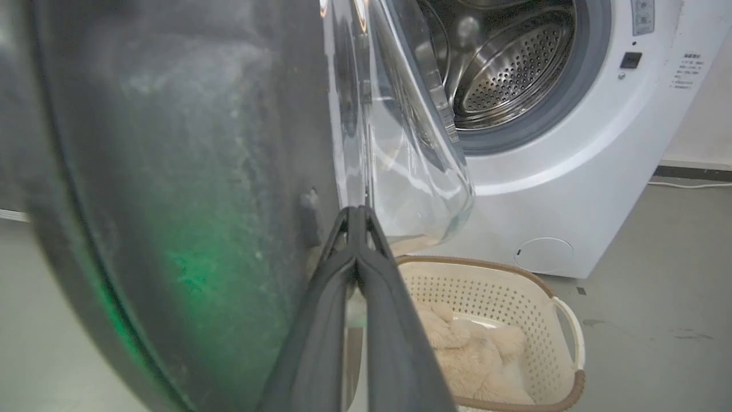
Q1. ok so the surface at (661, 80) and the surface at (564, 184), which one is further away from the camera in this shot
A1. The surface at (564, 184).

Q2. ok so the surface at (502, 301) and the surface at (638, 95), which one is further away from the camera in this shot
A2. The surface at (502, 301).

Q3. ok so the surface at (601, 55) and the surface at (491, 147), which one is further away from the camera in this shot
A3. The surface at (491, 147).

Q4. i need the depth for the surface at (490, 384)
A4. 40.5 centimeters.

